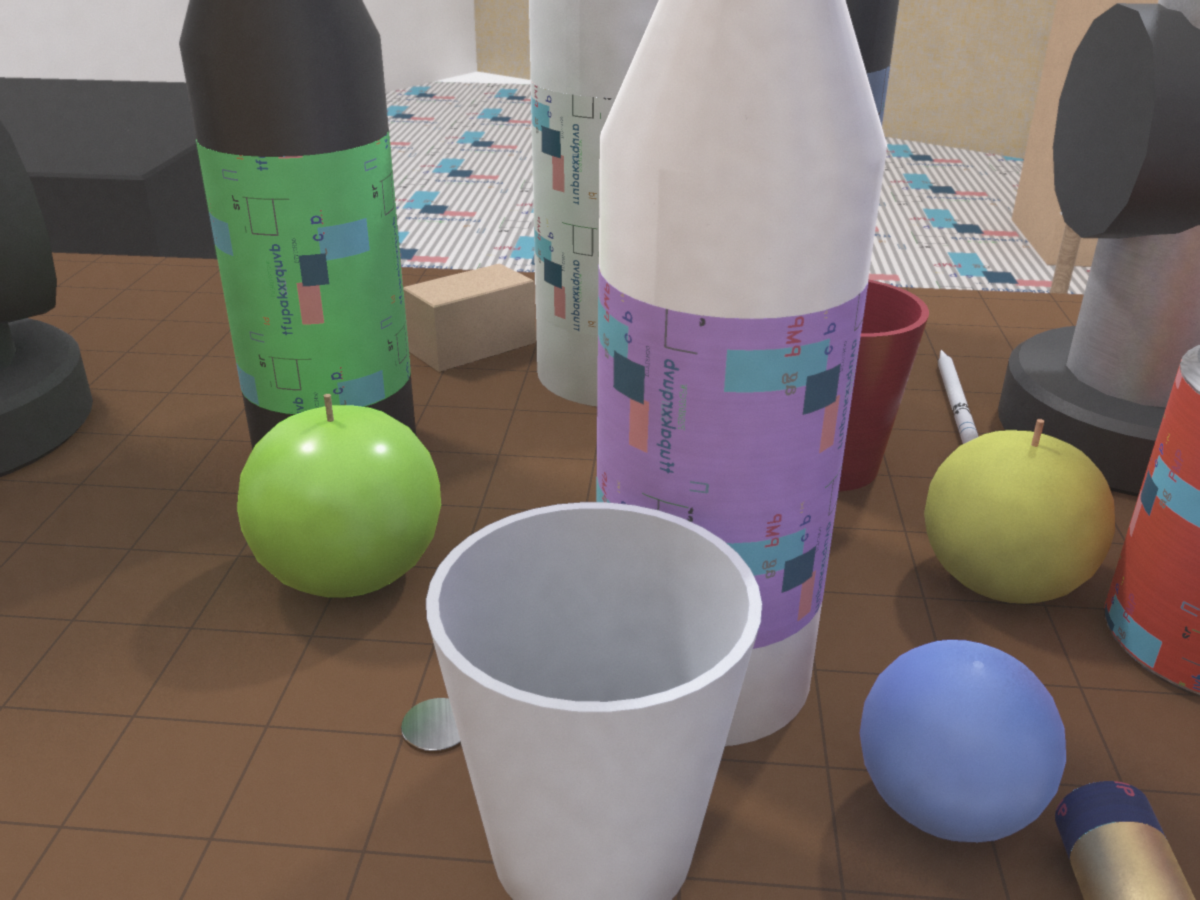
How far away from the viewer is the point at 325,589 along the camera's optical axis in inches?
15.23

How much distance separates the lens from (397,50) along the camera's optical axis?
14.908ft

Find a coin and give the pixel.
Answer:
[431, 727]

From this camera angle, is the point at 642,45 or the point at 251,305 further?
the point at 251,305

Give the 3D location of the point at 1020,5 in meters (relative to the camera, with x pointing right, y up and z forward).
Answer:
(1.394, 1.473, 3.515)

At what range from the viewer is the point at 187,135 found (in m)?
1.397

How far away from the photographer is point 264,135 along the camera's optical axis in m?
0.395

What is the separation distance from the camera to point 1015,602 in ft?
1.310

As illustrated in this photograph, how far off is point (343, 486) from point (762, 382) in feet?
0.538

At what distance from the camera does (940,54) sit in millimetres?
3727

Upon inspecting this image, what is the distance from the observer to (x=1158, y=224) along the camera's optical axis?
437mm

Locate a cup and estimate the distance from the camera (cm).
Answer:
[593,641], 31.4 cm

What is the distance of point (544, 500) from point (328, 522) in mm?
124

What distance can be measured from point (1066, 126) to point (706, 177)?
307mm

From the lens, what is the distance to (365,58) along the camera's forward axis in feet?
1.324

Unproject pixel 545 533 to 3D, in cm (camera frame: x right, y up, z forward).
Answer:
(-1.5, -2.3, 29.8)

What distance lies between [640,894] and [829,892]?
2.25 inches

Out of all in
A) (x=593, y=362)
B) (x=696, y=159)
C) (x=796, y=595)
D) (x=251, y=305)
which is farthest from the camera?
(x=593, y=362)

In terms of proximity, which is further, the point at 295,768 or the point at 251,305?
the point at 251,305
